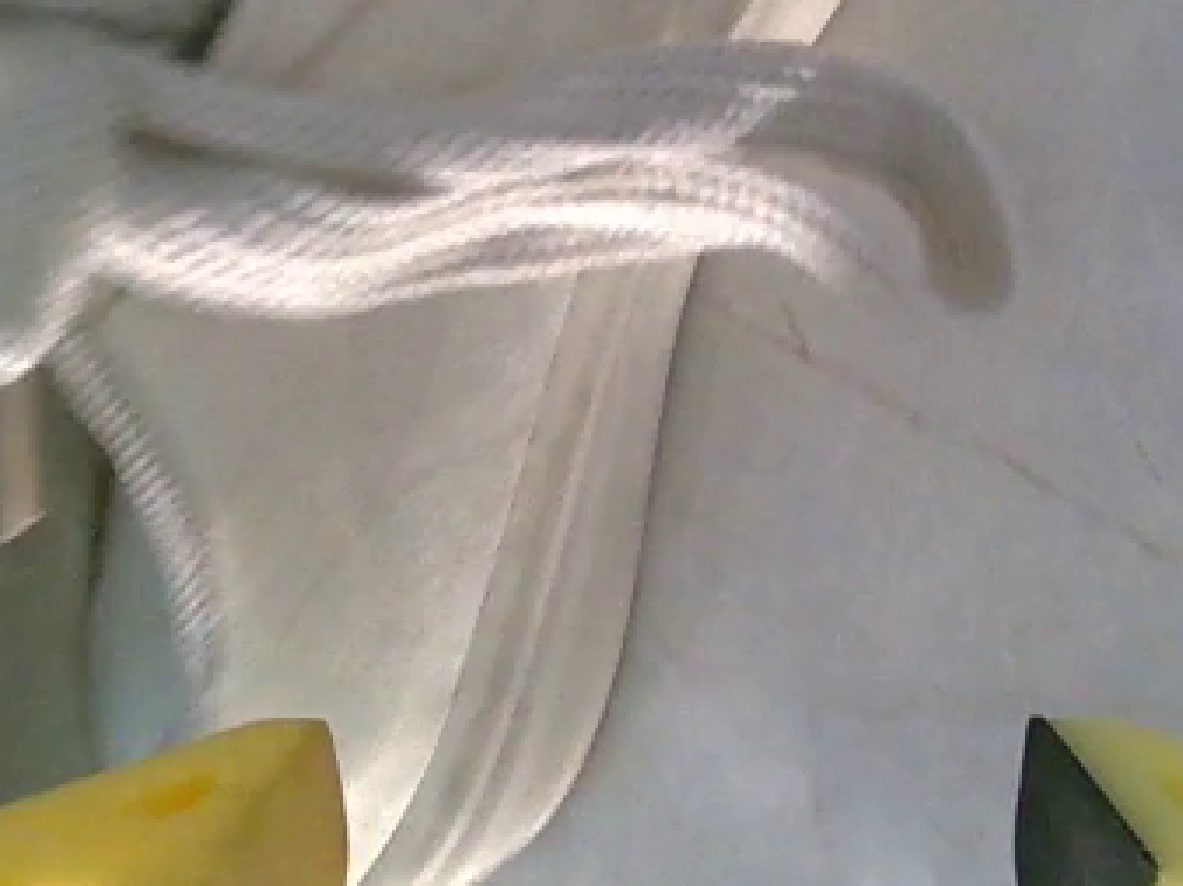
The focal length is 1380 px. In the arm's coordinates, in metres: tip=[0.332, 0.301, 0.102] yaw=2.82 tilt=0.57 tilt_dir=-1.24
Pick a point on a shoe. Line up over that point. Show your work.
Shoe: pixel (344, 61)
Spot straight below the gripper: (937, 528)
Error right in the picture: about -0.039 m
Error up in the picture: about 0.054 m
Picture right, in the arm's axes = (cos(yaw), sin(yaw)) = (cos(2.82), sin(2.82)) = (-0.949, 0.316)
Picture up, in the arm's axes = (-sin(yaw), cos(yaw)) = (-0.316, -0.949)
Move = error right * picture right + error up * picture up = -0.039 * (-0.949, 0.316) + 0.054 * (-0.316, -0.949) = (0.020, -0.064) m
Target = tip + move = (0.332, 0.301) + (0.020, -0.064) = (0.352, 0.237) m
Distance to move = sqrt(0.020^2 + (-0.064)^2) = 0.067 m
Lined up before the move (within 0.02 m)? 0.067 >= 0.02, so no
